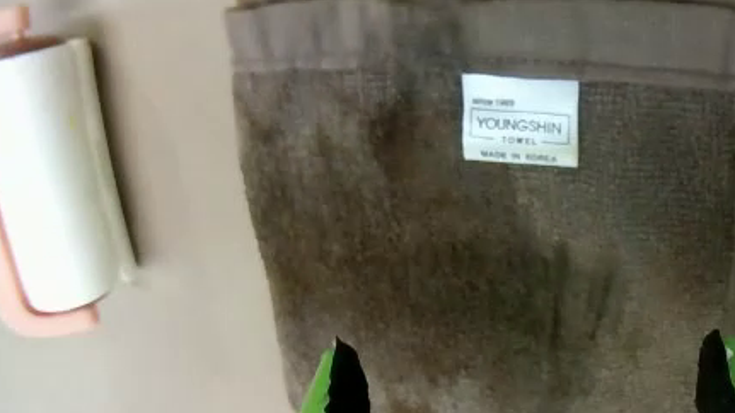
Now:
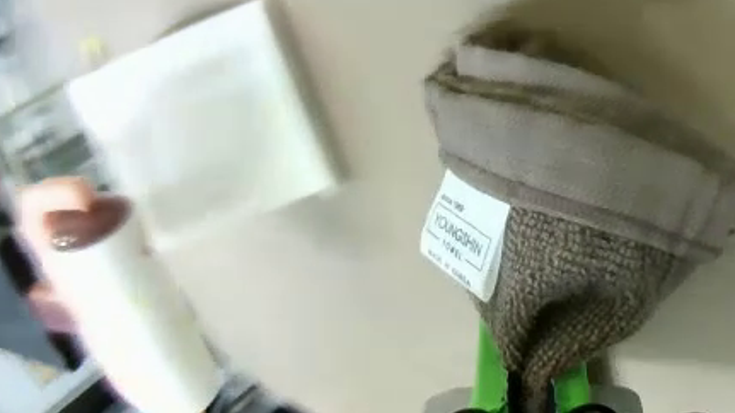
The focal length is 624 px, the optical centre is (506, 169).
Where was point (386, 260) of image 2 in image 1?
[177, 358]
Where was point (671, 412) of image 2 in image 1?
out of view
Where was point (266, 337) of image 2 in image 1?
out of view
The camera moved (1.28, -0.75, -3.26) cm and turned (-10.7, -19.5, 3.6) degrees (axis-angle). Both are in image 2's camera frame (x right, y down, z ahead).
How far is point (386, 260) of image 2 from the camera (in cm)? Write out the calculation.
Same point in image 1: (177, 358)
Lens distortion: too large to triangulate
Estimated depth: about 34.7 cm
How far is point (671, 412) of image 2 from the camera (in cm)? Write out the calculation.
Same point in image 1: out of view, so can't triangulate
Estimated depth: about 27.3 cm
